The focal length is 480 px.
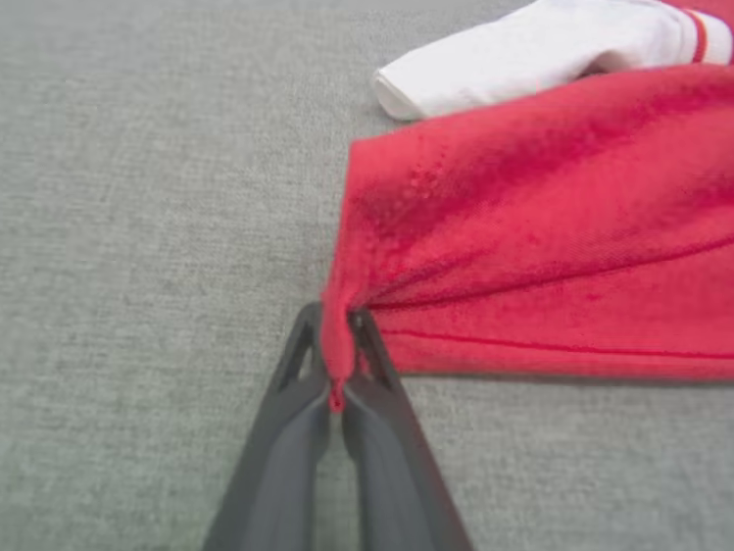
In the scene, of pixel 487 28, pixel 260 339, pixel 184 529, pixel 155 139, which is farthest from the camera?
pixel 487 28

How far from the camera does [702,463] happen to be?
0.110 meters

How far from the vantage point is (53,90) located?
0.159 m

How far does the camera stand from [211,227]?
0.129m

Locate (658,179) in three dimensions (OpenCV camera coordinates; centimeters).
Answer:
(8.2, -2.7, 13.7)

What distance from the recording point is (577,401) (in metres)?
0.114

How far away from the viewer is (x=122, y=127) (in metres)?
0.150

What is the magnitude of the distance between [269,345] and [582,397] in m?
0.075

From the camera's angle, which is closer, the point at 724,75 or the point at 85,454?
the point at 85,454

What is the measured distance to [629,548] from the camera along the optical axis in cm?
9.8

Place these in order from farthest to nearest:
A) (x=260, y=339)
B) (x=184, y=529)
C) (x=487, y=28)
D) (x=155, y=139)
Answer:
1. (x=487, y=28)
2. (x=155, y=139)
3. (x=260, y=339)
4. (x=184, y=529)

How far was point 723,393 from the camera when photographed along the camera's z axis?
12.2cm

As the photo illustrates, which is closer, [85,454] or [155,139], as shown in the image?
[85,454]

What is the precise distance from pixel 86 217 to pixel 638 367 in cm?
14.7

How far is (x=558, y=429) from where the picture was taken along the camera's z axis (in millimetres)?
109

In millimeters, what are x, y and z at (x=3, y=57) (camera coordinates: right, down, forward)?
(-135, -81, 170)

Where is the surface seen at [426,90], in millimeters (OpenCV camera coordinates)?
(19, -59, 155)

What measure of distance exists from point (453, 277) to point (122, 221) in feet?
0.292

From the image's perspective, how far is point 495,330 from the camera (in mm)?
120

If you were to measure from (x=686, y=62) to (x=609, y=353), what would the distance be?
108mm

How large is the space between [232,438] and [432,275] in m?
0.061

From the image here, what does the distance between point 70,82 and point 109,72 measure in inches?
0.55

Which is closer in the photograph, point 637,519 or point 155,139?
point 637,519
